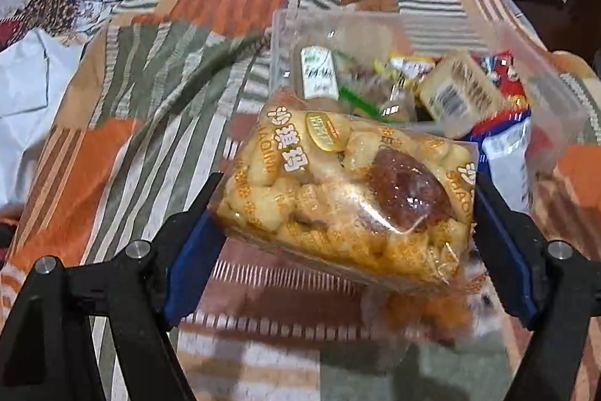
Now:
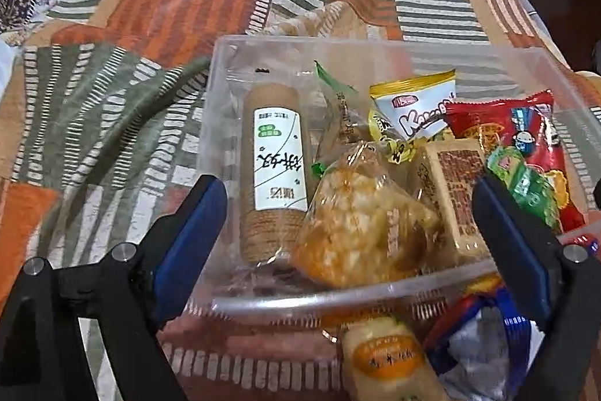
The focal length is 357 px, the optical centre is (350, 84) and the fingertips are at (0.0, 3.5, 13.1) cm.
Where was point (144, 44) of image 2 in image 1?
[211, 24]
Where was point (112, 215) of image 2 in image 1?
[189, 135]
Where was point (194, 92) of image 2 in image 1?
[250, 56]
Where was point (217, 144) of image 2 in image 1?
[276, 82]
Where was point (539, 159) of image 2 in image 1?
[504, 90]
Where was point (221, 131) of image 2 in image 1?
[278, 75]
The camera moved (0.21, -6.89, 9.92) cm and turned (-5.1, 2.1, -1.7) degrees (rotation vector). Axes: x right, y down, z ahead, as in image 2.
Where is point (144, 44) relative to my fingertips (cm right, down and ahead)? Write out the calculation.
Match in image 1: (211, 24)
Lens distortion: significant, but it mostly cancels in the depth
With the camera's turn undone = (211, 24) rotated by (5.1, -2.1, 1.7) degrees = (195, -15)
Shift in y = -15 - 44 = -59 px
Pixels from centre = -15 - 84 = -99 px
Depth = (focal length * move down - pixels from centre * move ahead) / shift = (357 * (-6.89) - (-99) * 9.92) / (-59) = (-2459.73 - (-982.08)) / (-59) = -1477.65 / (-59) = 25.0 cm
Right of the camera: about -16.5 cm
Down from the camera: about -3.2 cm
From the fingertips = (right, down, depth) - fingertips = (-16.5, -3.2, 25.0) - (0.0, 3.5, 13.1) = (-16.5, -6.7, 11.9) cm
If I closed now, would that point be between the fingertips? no
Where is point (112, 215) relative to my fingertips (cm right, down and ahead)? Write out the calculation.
Match in image 1: (189, 135)
Lens distortion: too large to triangulate
Depth by eye: about 17.3 cm
Right of the camera: about -14.8 cm
Down from the camera: about 8.1 cm
From the fingertips = (right, down, depth) - fingertips = (-14.8, 8.1, 17.3) - (0.0, 3.5, 13.1) = (-14.8, 4.6, 4.2) cm
If I closed now, would that point be between the fingertips? no
